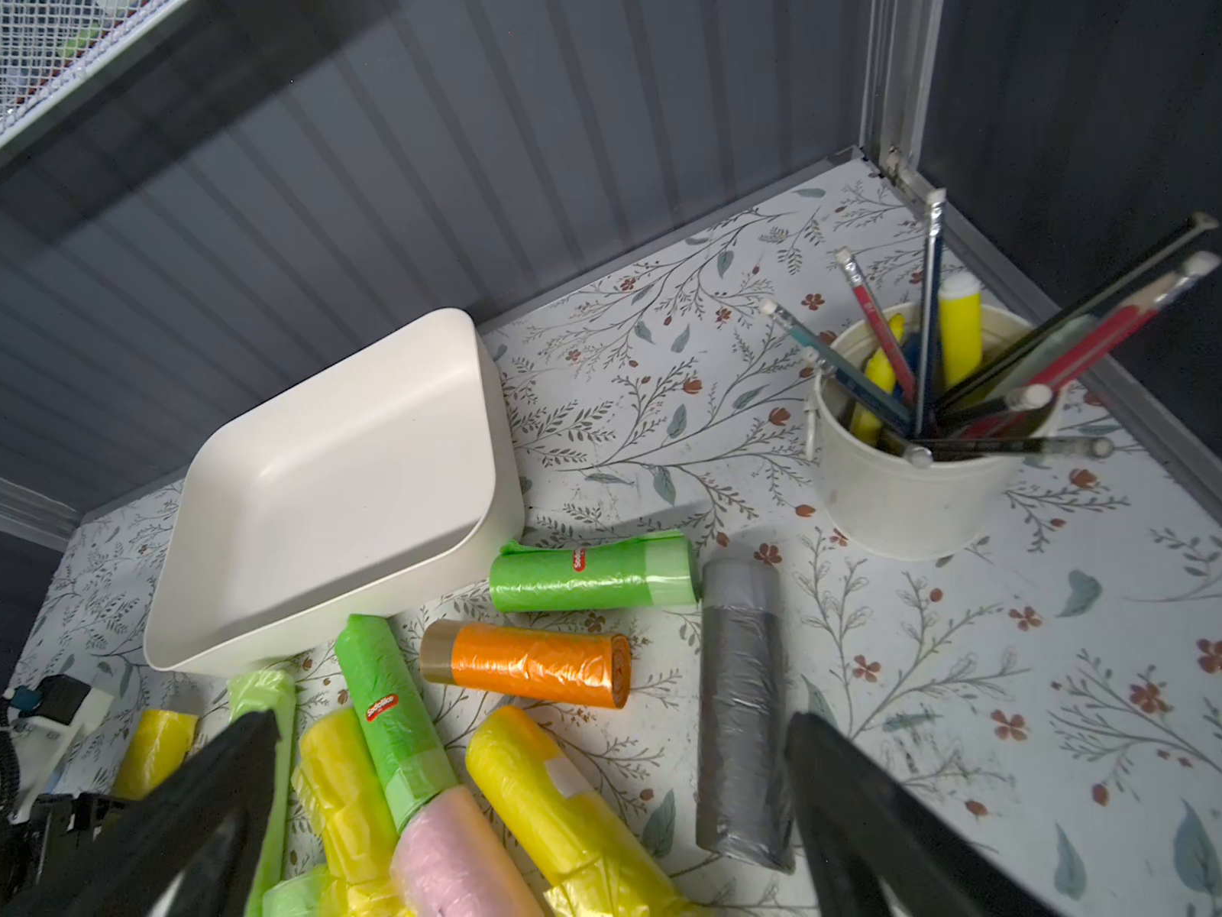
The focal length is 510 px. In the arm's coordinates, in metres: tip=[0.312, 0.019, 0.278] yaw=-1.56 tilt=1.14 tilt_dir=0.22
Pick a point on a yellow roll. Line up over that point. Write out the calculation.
Yellow roll: pixel (606, 876)
Where the gripper would land: (719, 817)
Gap right in the picture ~ -0.059 m
Gap up in the picture ~ -0.024 m
Picture right, in the arm's axes = (cos(yaw), sin(yaw)) = (cos(-1.56), sin(-1.56)) = (0.011, -1.000)
Picture up, in the arm's axes = (-sin(yaw), cos(yaw)) = (1.000, 0.011)
Move = gap right * picture right + gap up * picture up = -0.059 * (0.011, -1.000) + (-0.024) * (1.000, 0.011) = (-0.025, 0.059) m
Target = tip + move = (0.312, 0.019) + (-0.025, 0.059) = (0.287, 0.078) m
Distance to move = sqrt((-0.025)**2 + 0.059**2) = 0.064 m
Already lined up (within 0.02 m)? 0.064 >= 0.02, so no
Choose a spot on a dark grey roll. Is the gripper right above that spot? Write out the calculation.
Dark grey roll: pixel (743, 807)
Where the gripper would land: (719, 817)
Gap right in the picture ~ 0.012 m
Gap up in the picture ~ 0.004 m
Picture right, in the arm's axes = (cos(yaw), sin(yaw)) = (cos(-1.56), sin(-1.56)) = (0.011, -1.000)
Picture up, in the arm's axes = (-sin(yaw), cos(yaw)) = (1.000, 0.011)
Move = gap right * picture right + gap up * picture up = 0.012 * (0.011, -1.000) + 0.004 * (1.000, 0.011) = (0.004, -0.012) m
Target = tip + move = (0.312, 0.019) + (0.004, -0.012) = (0.316, 0.007) m
Distance to move = sqrt(0.004**2 + (-0.012)**2) = 0.013 m
Lined up (within 0.02 m)? 0.013 < 0.02, so yes
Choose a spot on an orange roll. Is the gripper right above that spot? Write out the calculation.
Orange roll: pixel (509, 660)
Where the gripper would land: (719, 817)
Gap right in the picture ~ -0.120 m
Gap up in the picture ~ 0.082 m
Picture right, in the arm's axes = (cos(yaw), sin(yaw)) = (cos(-1.56), sin(-1.56)) = (0.011, -1.000)
Picture up, in the arm's axes = (-sin(yaw), cos(yaw)) = (1.000, 0.011)
Move = gap right * picture right + gap up * picture up = -0.120 * (0.011, -1.000) + 0.082 * (1.000, 0.011) = (0.081, 0.121) m
Target = tip + move = (0.312, 0.019) + (0.081, 0.121) = (0.393, 0.140) m
Distance to move = sqrt(0.081**2 + 0.121**2) = 0.146 m
Lined up (within 0.02 m)? 0.146 >= 0.02, so no
